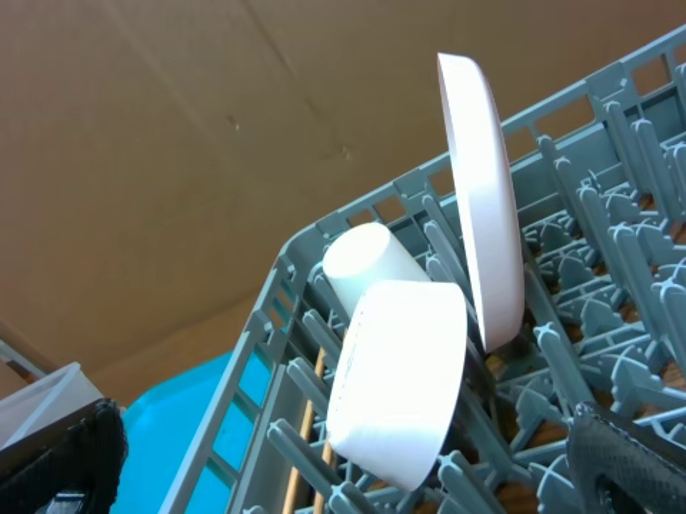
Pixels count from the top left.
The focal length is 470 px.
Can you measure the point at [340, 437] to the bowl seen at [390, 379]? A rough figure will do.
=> About 41 mm apart.
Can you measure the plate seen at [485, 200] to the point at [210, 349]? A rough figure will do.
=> About 548 mm apart.
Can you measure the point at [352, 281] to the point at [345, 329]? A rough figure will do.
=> About 152 mm apart.
